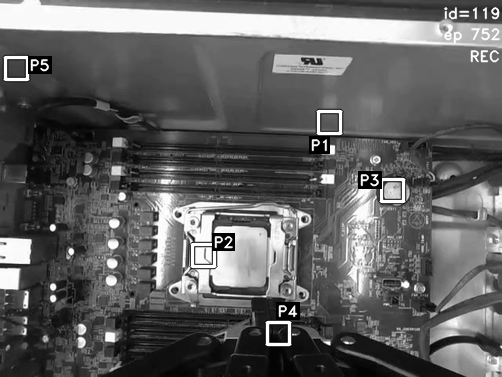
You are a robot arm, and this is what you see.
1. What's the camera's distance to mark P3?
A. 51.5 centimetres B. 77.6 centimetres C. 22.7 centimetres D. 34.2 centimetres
C. 22.7 centimetres
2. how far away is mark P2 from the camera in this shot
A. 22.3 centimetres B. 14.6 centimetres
A. 22.3 centimetres
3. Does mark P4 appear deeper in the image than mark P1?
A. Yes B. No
B. No
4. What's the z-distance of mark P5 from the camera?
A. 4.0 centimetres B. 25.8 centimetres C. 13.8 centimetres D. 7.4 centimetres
C. 13.8 centimetres
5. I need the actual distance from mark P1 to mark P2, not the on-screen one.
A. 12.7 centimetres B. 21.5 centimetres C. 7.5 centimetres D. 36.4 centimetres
A. 12.7 centimetres
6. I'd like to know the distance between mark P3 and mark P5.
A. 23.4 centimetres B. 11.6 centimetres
A. 23.4 centimetres
